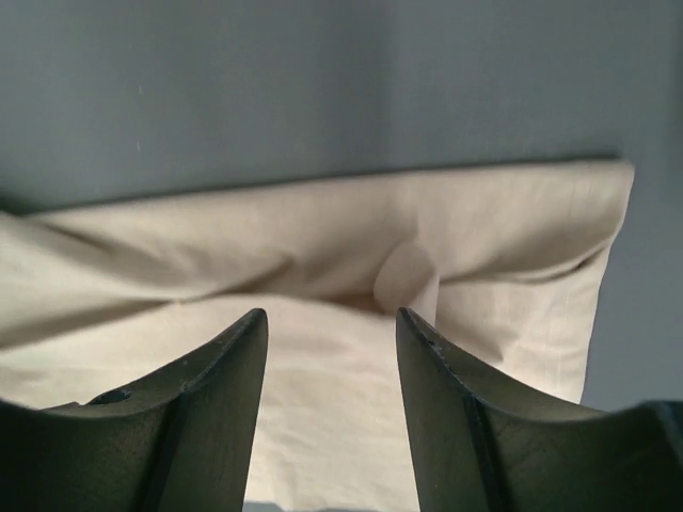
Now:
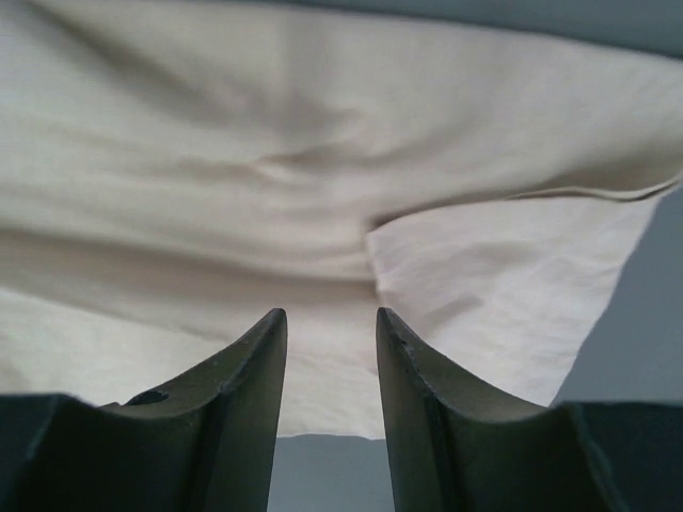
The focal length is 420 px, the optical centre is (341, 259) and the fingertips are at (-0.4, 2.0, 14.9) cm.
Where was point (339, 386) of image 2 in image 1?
[345, 467]
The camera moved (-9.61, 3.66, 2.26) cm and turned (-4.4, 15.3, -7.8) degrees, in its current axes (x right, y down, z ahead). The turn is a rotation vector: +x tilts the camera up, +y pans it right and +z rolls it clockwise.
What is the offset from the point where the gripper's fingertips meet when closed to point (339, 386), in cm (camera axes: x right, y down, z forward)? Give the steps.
In image 1: (345, 467)
Lens distortion: small
Without the rotation = (345, 467) rotated by (4.4, -15.3, 7.8) degrees = (206, 427)
Shift in x = 206 - 339 = -133 px
Pixels from centre = 206 - 341 = -135 px
Depth = (focal length * move right - pixels from centre * move ahead) / shift = (420 * (-9.61) - (-135) * 2.26) / (-133) = (-4036.2 - (-305.1)) / (-133) = -3731.1 / (-133) = 28.1 cm
Right of the camera = (x - centre x) * depth / focal length = (339 - 341) * 28.1 / 420 = -0.1 cm
Down from the camera = (y - centre y) * depth / focal length = (386 - 259) * 28.1 / 420 = 8.5 cm
From the fingertips = (right, down, depth) - fingertips = (-0.1, 8.5, 28.1) - (-0.4, 2.0, 14.9) = (0.3, 6.5, 13.2) cm
Would closing now pinch that exact spot? no
